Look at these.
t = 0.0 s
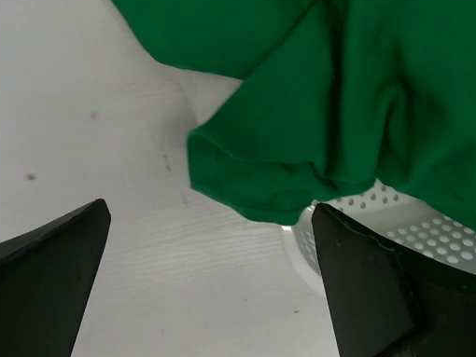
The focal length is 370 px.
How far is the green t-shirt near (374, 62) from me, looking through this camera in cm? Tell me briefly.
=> That's 21.8 centimeters.
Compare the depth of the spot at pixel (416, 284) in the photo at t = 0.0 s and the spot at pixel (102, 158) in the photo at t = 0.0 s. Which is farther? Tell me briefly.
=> The spot at pixel (102, 158) in the photo at t = 0.0 s, I'd say.
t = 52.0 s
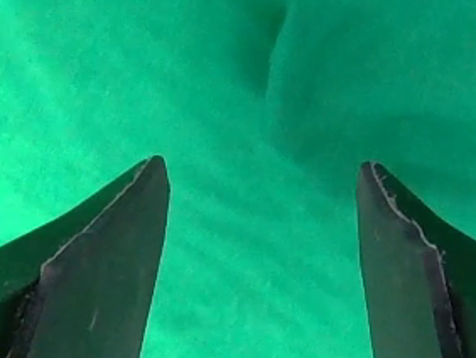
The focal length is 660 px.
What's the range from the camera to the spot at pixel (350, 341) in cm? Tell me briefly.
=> Estimated at 20.7 centimeters.
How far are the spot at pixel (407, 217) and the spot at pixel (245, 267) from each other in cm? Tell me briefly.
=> 10.5 centimeters or so.
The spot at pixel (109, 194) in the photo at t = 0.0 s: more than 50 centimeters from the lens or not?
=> No.
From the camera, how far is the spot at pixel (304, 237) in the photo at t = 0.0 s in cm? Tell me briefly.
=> Roughly 28.6 centimeters from the viewpoint.
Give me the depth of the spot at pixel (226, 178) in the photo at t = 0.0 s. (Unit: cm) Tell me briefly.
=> About 23.0 centimeters.
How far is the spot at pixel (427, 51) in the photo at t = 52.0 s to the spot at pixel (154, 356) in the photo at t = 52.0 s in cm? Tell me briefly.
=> I get 15.2 centimeters.
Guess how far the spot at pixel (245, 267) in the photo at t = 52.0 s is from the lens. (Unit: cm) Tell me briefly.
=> Its depth is about 20.9 centimeters.
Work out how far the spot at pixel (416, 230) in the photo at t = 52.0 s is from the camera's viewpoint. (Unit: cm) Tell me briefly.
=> Somewhere near 10.2 centimeters.
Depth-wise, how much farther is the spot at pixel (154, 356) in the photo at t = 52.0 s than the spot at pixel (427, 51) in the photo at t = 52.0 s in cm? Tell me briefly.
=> About 9.8 centimeters further away.
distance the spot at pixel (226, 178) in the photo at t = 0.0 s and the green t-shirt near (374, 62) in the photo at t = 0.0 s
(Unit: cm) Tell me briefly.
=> roughly 11.3 centimeters
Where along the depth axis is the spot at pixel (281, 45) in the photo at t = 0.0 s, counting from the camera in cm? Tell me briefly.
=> 20.2 centimeters or so.
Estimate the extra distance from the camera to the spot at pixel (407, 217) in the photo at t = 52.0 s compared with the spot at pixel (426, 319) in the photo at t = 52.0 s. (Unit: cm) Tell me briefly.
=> by 2.6 centimeters
